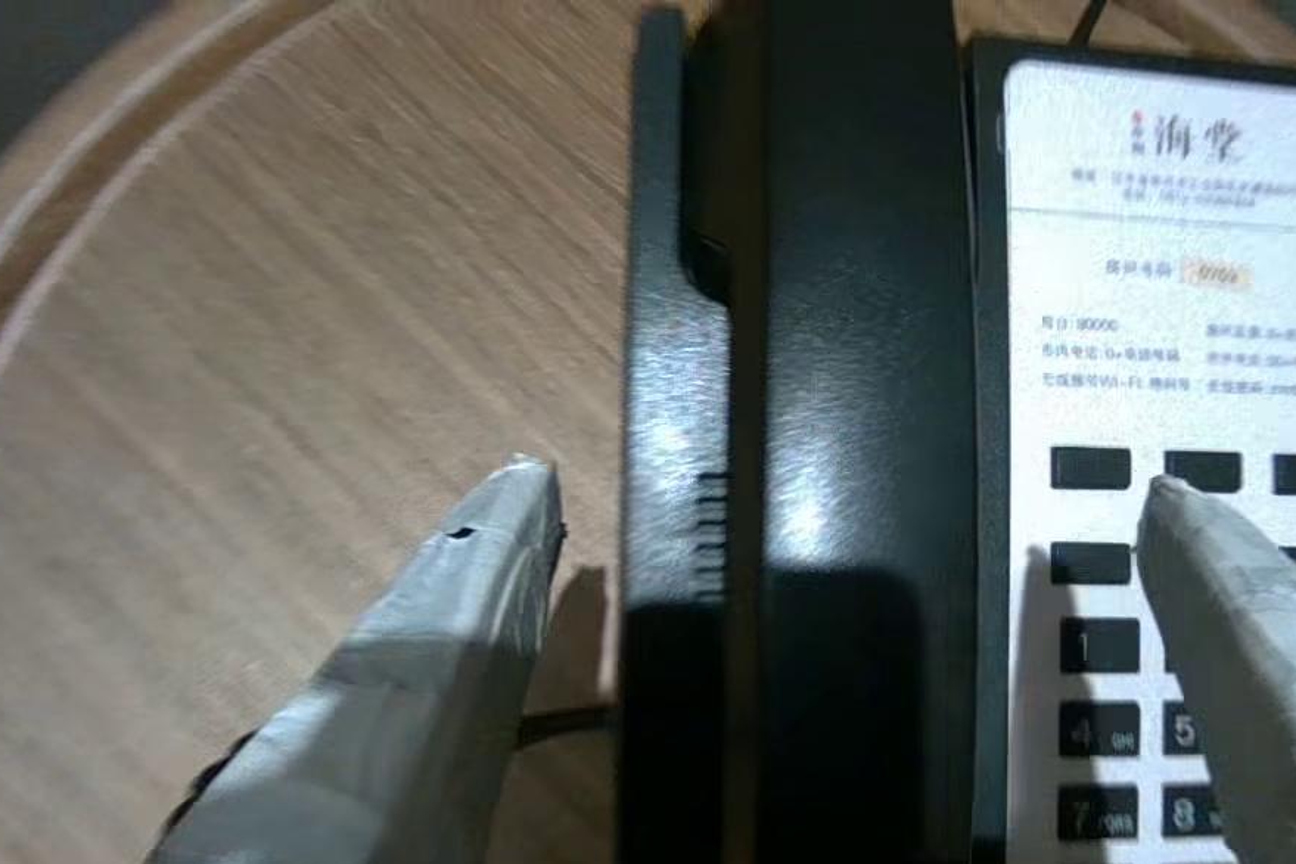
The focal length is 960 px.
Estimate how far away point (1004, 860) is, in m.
0.183
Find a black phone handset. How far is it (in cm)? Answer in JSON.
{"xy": [847, 370], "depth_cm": 15.2}
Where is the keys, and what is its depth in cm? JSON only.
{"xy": [1108, 730], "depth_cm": 18.7}
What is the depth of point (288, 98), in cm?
22.1
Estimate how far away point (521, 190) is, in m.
0.230
